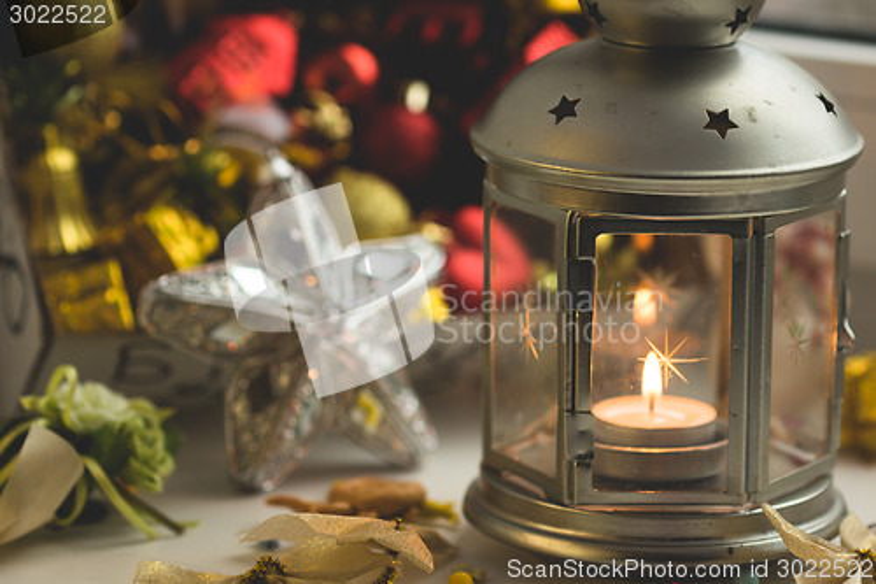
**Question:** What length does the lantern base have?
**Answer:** Judging from the image, the lantern base is about 10.5 cm long.

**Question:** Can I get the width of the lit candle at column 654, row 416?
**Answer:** The lit candle at column 654, row 416 has a width of 3.6 cm.

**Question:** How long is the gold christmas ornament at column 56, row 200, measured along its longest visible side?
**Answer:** Along its longest axis, the gold christmas ornament at column 56, row 200 measures 4.6 cm.

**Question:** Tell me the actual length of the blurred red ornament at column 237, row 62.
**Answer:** The length of the blurred red ornament at column 237, row 62 is about 4.7 cm.

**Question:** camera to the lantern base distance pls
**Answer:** From where the picture was taken, the lantern base is about 58.2 cm away.

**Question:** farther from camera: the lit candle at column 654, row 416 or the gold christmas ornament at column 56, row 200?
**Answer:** Seen from the camera, of the lit candle at column 654, row 416 and the gold christmas ornament at column 56, row 200 the further one is the gold christmas ornament.

